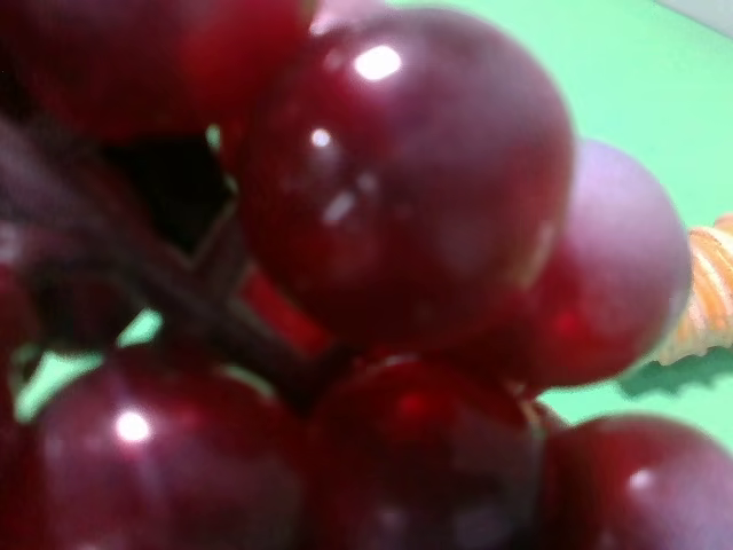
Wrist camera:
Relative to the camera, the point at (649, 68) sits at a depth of 0.491 metres.
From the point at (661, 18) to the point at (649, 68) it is 0.063 metres.
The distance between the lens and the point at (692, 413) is 0.319 metres.
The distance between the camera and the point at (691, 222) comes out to 0.393 metres.
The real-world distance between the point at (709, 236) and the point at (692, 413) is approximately 0.084 metres.
